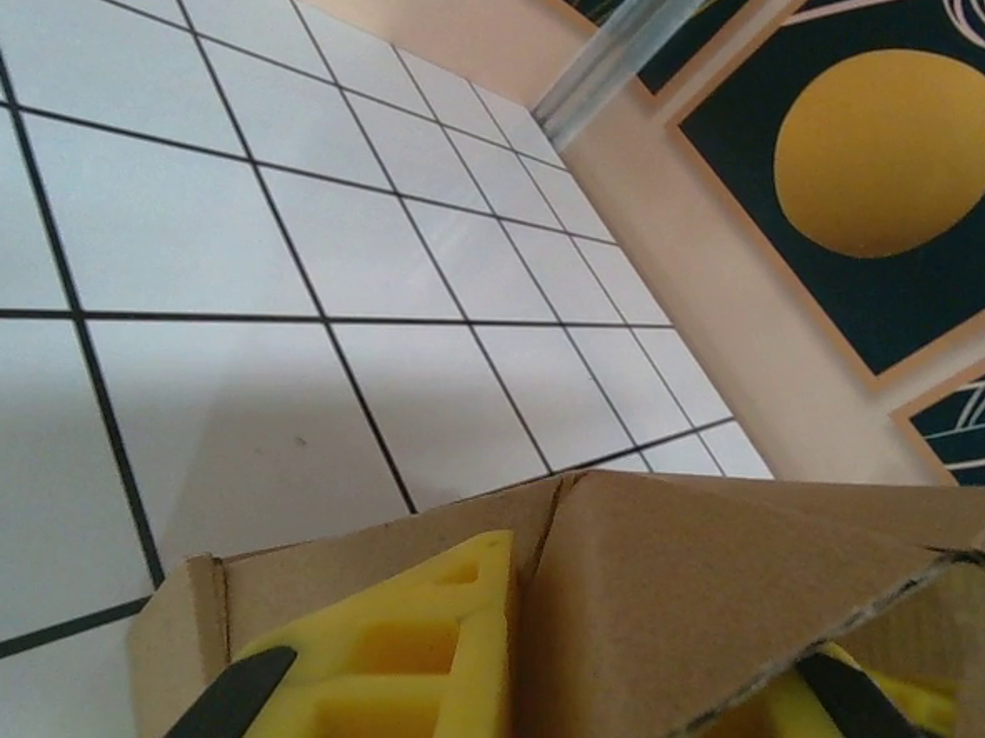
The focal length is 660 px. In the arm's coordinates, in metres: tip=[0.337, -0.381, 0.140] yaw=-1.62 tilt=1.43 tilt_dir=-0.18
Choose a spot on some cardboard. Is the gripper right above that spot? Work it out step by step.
Cardboard: at (675, 592)
Going straight down, the gripper lands at: (540, 581)
Gap right in the image ≈ 0.000 m
Gap up in the image ≈ -0.012 m
Image right, in the arm's axes = (cos(yaw), sin(yaw)) = (cos(-1.62), sin(-1.62)) = (-0.049, -0.999)
Image up, in the arm's axes = (-sin(yaw), cos(yaw)) = (0.999, -0.049)
Move = gap right × image right + gap up × image up = 0.000 × (-0.049, -0.999) + (-0.012) × (0.999, -0.049) = (-0.012, 0.001) m
New position = tip + move = (0.337, -0.381) + (-0.012, 0.001) = (0.325, -0.380) m
Distance to move = √((-0.012)² + 0.001²) = 0.012 m
Lined up (within 0.02 m)? 0.012 < 0.02, so yes
